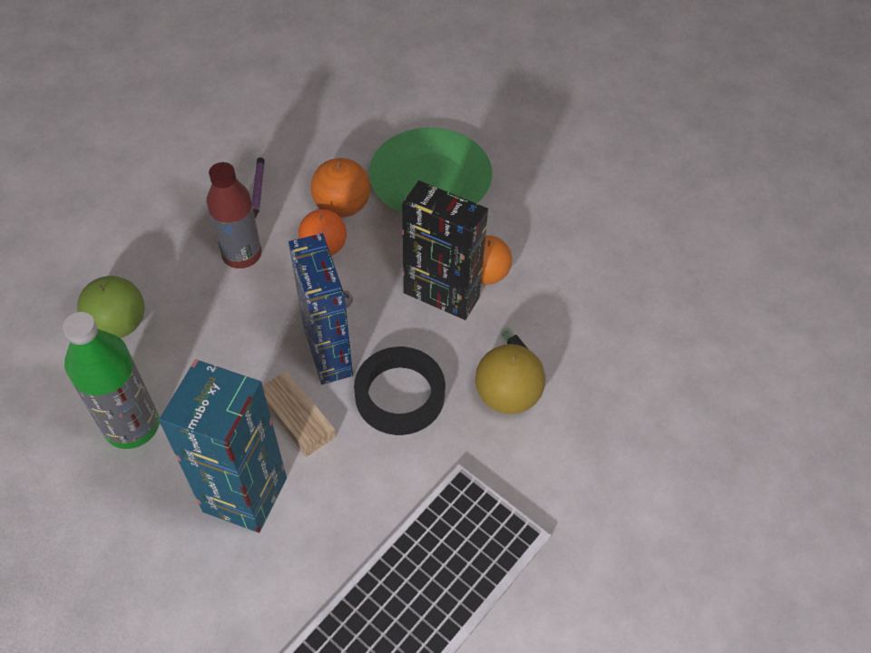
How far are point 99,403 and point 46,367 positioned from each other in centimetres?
19.0

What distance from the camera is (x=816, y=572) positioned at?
1009mm

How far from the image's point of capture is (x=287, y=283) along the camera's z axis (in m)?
1.210

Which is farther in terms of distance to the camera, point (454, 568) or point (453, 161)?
point (453, 161)

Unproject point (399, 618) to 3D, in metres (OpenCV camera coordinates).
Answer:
(-0.036, 0.297, 0.957)

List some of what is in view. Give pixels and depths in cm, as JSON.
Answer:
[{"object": "bottle", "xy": [109, 383], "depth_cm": 96.2}]

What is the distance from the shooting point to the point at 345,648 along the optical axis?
0.942 m

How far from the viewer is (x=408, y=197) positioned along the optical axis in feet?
3.490

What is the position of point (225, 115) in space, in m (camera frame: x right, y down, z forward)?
(-0.307, -0.309, 1.377)

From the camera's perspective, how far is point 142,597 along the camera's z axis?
98.1 cm

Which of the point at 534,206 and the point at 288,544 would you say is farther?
the point at 534,206

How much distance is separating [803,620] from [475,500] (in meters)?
0.362

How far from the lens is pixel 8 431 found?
1085 mm

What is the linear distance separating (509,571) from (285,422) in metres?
0.302

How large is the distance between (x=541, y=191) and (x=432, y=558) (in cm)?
55.4

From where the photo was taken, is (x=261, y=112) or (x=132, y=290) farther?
(x=261, y=112)

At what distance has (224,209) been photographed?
44.46 inches

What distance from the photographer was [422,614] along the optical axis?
960 millimetres
